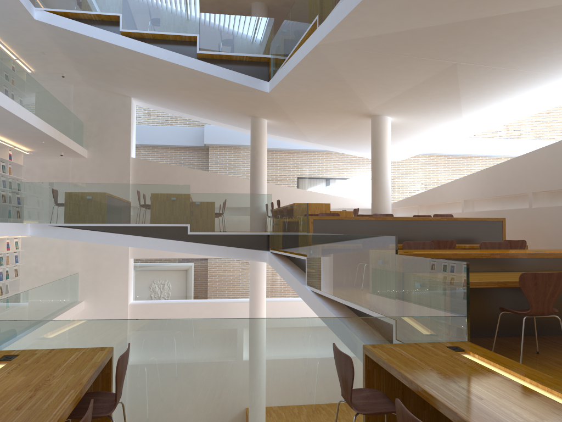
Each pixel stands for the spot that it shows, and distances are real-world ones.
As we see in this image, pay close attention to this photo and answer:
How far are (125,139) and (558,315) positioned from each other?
11.7 m

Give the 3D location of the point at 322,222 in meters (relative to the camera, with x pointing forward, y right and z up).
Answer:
(7.28, 0.62, -0.18)

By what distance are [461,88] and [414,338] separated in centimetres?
588

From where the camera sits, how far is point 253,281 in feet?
40.2

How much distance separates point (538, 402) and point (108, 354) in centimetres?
235

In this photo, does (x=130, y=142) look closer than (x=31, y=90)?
No

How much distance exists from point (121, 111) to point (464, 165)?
9.13 metres

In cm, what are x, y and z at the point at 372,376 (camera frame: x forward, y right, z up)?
(320, 60, -109)

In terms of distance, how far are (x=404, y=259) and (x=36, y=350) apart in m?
2.94

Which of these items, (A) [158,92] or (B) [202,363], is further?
(A) [158,92]

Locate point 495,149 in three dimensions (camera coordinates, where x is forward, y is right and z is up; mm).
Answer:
(9511, 4188, 1196)

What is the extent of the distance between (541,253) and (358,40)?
351 cm

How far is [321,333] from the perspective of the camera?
10.8 ft

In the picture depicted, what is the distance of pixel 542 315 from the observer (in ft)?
12.0

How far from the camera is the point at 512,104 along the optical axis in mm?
8691

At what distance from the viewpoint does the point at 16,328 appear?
315 centimetres

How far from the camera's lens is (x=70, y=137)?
12111 millimetres

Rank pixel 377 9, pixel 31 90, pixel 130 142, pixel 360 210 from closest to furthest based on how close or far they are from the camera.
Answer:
pixel 377 9 < pixel 31 90 < pixel 130 142 < pixel 360 210

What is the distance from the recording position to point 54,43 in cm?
1035

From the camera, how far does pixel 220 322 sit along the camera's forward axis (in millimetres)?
3254

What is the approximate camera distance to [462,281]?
3445 millimetres

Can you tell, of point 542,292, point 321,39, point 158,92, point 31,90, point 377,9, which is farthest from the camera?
point 158,92

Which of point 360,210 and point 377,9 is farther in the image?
point 360,210
